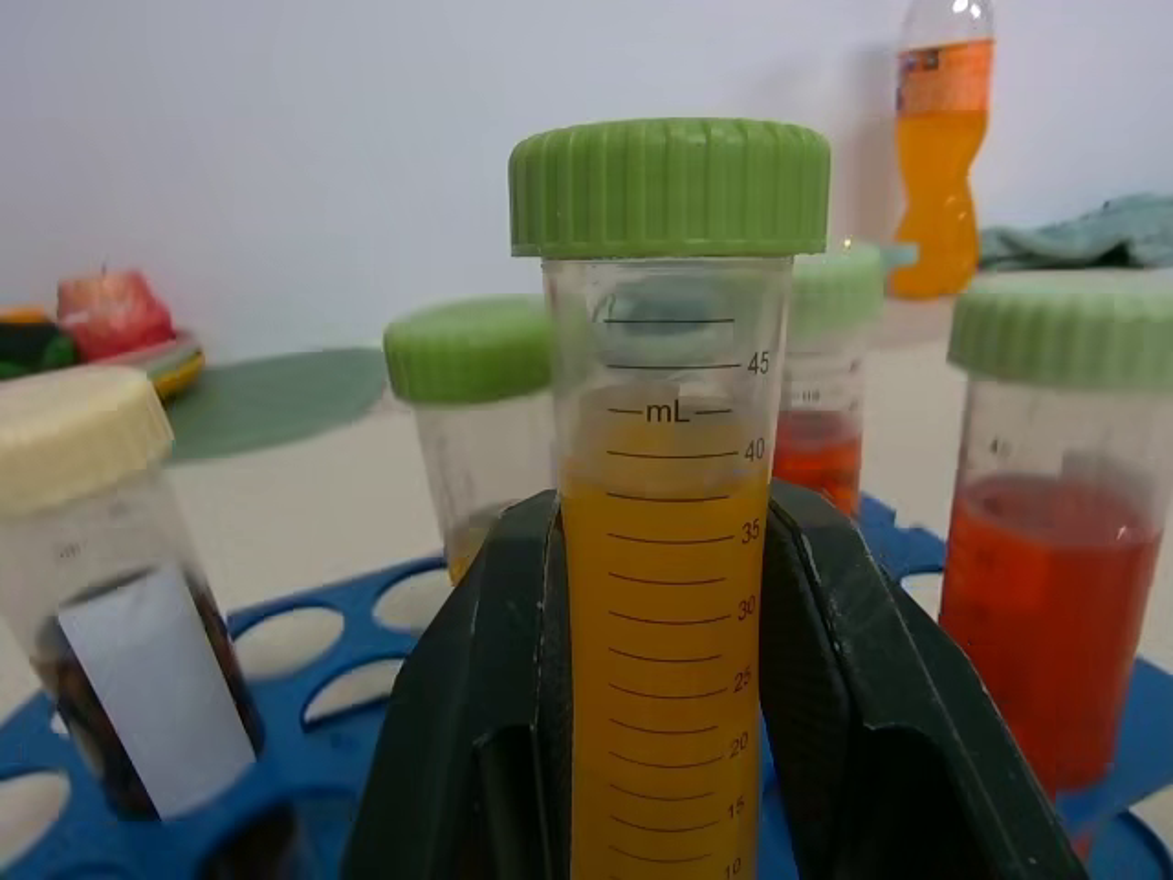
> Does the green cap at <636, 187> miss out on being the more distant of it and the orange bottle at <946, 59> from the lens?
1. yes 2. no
1
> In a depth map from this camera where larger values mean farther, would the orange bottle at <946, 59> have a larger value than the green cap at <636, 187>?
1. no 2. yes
2
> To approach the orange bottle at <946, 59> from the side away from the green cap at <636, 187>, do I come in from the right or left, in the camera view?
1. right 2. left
1
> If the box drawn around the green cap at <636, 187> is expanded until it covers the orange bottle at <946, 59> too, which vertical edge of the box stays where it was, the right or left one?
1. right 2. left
2
